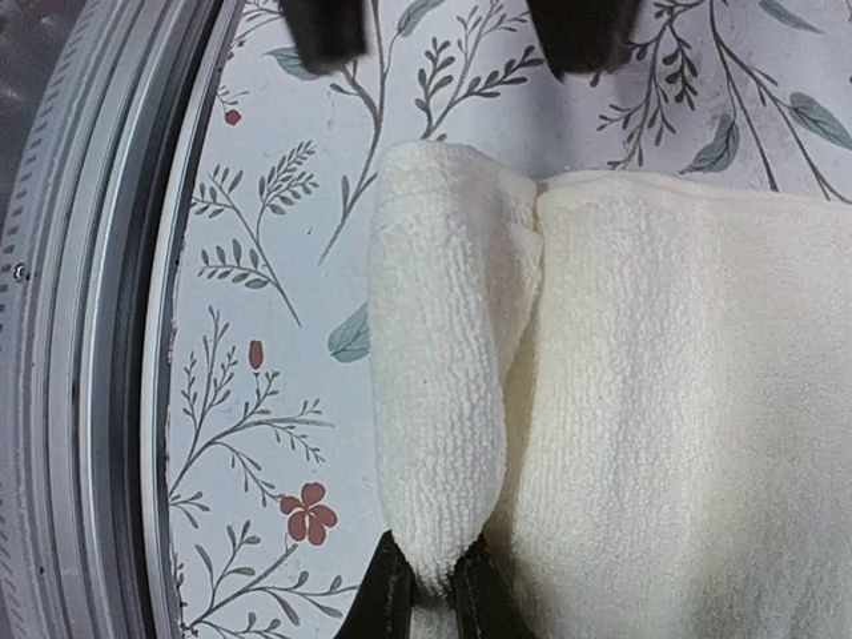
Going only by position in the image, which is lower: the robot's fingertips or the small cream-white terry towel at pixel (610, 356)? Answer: the robot's fingertips
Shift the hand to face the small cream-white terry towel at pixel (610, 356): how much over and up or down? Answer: right 3.6 cm; up 4.2 cm
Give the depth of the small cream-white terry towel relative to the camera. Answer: 8.8 cm
